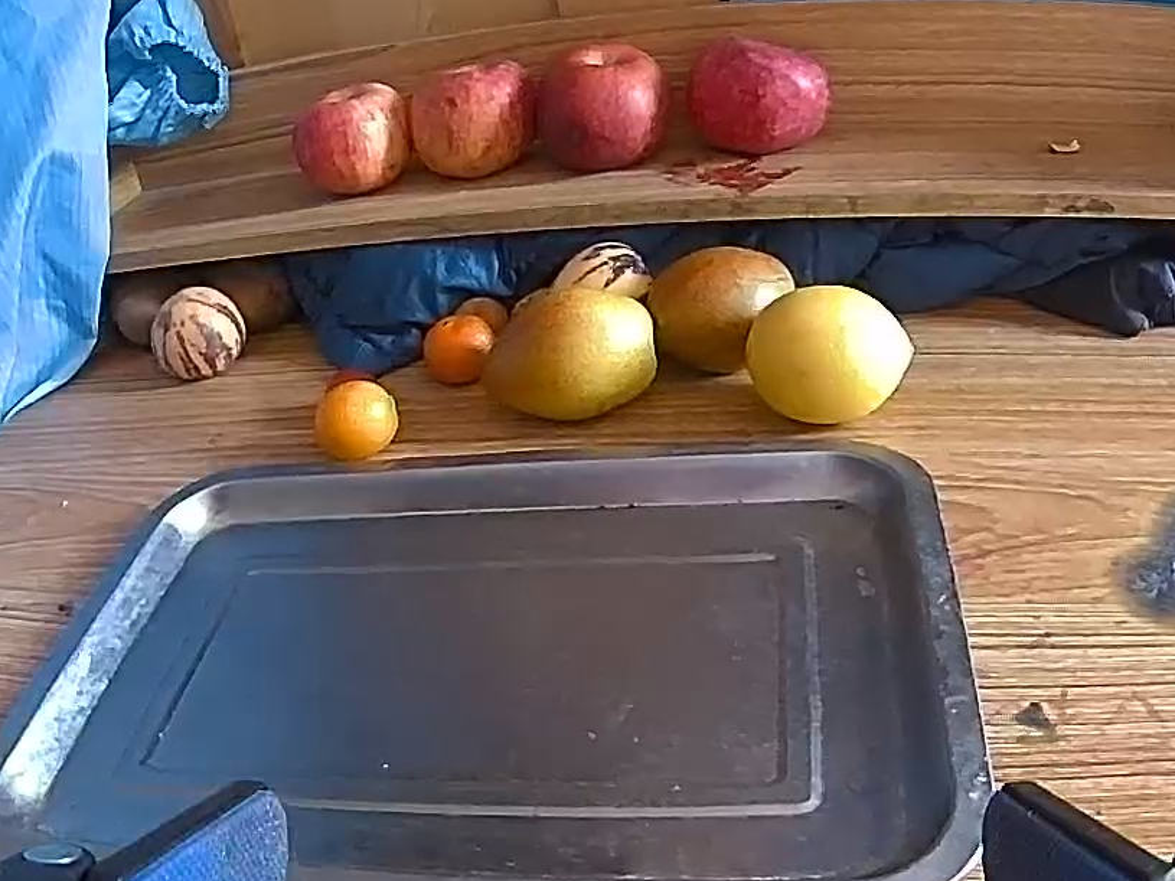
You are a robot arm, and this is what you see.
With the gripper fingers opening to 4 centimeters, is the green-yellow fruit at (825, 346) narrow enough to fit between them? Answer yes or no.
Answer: No
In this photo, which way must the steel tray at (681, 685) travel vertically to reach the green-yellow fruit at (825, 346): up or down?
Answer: Up
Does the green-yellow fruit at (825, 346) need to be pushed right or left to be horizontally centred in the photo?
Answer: Left
